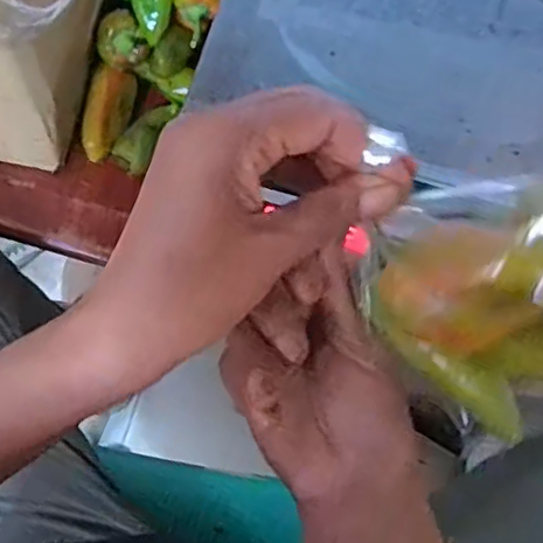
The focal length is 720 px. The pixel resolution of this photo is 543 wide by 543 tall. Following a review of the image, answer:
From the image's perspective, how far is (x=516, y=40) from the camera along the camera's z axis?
1.783 ft

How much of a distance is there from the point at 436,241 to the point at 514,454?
0.328 meters

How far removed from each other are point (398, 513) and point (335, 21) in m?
0.364

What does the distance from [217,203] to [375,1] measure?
0.358 meters

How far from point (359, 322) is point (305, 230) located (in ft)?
0.193

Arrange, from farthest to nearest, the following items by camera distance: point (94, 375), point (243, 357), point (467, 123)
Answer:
point (467, 123)
point (243, 357)
point (94, 375)

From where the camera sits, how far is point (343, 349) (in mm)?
312

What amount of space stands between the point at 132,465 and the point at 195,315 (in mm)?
322

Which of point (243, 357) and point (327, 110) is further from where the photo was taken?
point (243, 357)

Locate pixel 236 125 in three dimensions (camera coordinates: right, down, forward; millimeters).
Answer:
(-13, -51, 252)

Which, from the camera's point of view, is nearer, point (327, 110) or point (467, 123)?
point (327, 110)

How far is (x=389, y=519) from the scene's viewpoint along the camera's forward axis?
318mm

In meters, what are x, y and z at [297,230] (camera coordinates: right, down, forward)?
(0.009, -0.015, 0.266)

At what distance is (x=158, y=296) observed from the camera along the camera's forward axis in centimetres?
25.0

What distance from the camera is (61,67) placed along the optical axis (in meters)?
0.537

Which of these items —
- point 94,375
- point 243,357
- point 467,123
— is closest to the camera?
point 94,375

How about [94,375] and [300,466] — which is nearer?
[94,375]

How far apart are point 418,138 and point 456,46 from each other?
77mm

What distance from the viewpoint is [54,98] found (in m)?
0.545

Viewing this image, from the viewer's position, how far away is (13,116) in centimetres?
52.2

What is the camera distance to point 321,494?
31.9 cm

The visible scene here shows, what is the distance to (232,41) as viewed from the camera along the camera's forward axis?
0.528 m

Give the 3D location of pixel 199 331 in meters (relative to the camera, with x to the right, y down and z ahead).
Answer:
(-0.027, 0.021, 0.257)
